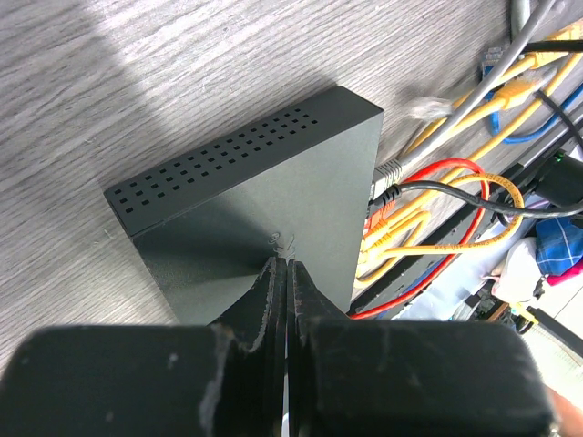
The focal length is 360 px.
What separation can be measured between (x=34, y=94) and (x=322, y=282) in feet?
0.49

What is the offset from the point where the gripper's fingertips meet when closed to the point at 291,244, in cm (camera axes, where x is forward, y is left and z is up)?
(0.2, -0.3, 0.8)

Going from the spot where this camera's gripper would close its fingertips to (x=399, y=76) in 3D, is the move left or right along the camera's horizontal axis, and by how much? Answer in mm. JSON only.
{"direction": "right", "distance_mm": 54}

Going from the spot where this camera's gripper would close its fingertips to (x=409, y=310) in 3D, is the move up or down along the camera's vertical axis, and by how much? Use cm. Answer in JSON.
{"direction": "down", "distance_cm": 11.0}

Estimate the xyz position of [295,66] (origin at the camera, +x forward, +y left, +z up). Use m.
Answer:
(0.127, -0.001, 0.055)

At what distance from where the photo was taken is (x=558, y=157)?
1.533ft

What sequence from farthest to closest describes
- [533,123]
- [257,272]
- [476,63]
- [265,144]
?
[533,123] > [476,63] > [257,272] > [265,144]

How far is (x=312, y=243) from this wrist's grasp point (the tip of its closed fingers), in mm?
19

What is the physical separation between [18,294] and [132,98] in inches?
2.88

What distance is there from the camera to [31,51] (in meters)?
0.08

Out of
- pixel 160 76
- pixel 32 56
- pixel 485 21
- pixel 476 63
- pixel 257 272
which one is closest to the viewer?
pixel 32 56

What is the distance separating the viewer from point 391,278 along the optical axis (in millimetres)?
382

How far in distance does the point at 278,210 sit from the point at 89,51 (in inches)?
2.88

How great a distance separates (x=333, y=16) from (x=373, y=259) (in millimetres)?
151

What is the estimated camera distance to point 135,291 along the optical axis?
0.14m

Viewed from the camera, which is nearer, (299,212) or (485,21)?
(299,212)

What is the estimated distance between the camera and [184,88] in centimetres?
10.7

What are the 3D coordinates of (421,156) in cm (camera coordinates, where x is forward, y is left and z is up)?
(20.2, -7.3, 3.7)

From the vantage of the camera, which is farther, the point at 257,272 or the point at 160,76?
the point at 257,272

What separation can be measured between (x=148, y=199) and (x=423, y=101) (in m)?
0.16

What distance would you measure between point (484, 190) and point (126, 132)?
31.5 centimetres

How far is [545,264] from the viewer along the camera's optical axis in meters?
0.81

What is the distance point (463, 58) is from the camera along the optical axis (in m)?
0.20

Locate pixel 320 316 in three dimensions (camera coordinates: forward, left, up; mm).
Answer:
(85, -7, -23)

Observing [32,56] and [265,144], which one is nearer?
[32,56]

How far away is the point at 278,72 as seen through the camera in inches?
4.90

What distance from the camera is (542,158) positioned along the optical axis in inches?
18.24
